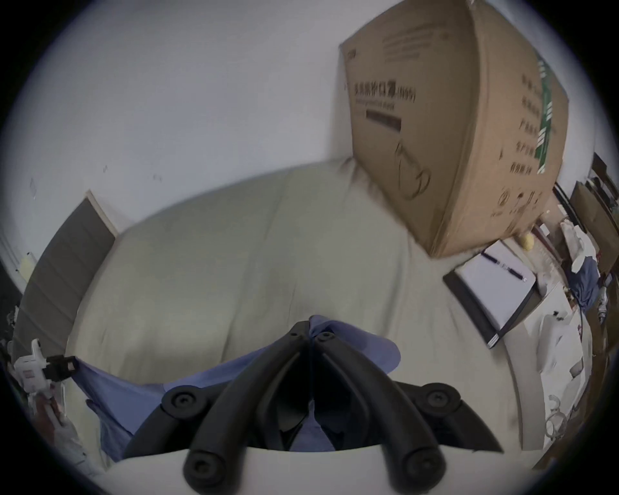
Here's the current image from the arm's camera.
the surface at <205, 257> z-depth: 44 cm
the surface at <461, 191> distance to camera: 21 cm
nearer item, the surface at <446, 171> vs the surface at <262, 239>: the surface at <446, 171>
